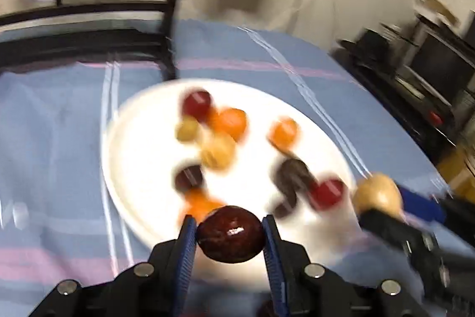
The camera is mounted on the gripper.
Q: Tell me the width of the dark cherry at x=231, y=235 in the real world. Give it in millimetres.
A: The dark cherry at x=231, y=235 is approximately 28 mm in width.
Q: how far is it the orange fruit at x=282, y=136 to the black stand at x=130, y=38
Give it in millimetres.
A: The Euclidean distance from the orange fruit at x=282, y=136 to the black stand at x=130, y=38 measures 269 mm.
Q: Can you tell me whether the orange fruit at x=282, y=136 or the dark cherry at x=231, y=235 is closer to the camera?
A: The nearer to the camera, of the orange fruit at x=282, y=136 and the dark cherry at x=231, y=235, is the dark cherry.
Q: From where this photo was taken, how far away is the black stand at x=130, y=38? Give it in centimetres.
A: From the viewpoint of this photo, the black stand at x=130, y=38 is 34.8 cm away.
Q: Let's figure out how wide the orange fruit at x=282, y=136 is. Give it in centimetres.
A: Measured across, the orange fruit at x=282, y=136 comes to 3.2 cm.
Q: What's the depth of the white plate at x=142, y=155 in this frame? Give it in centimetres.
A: The white plate at x=142, y=155 has a depth from the camera of 24.5 cm.
